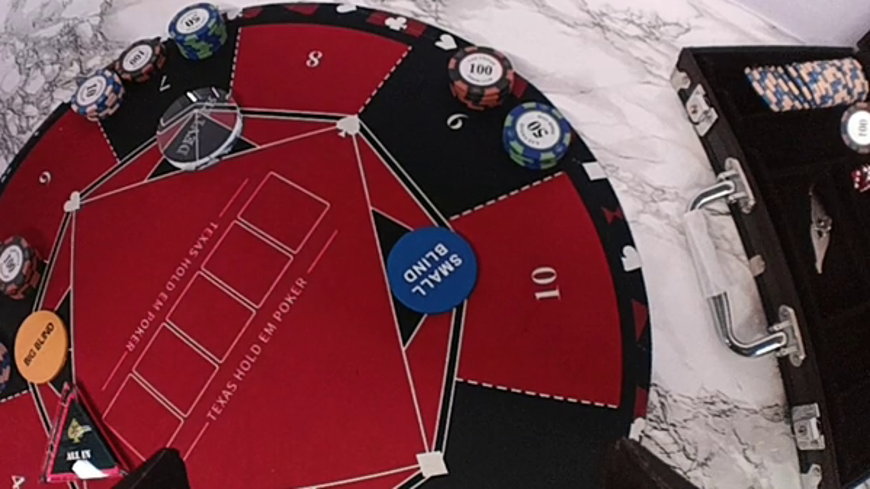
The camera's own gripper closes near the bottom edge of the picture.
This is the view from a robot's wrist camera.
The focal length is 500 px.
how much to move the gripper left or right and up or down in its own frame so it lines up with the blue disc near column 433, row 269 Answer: Right: 2.1 cm; down: 5.0 cm.
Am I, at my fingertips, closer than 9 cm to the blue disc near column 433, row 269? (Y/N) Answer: N.
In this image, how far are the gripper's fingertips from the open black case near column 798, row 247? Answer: 26.6 cm.
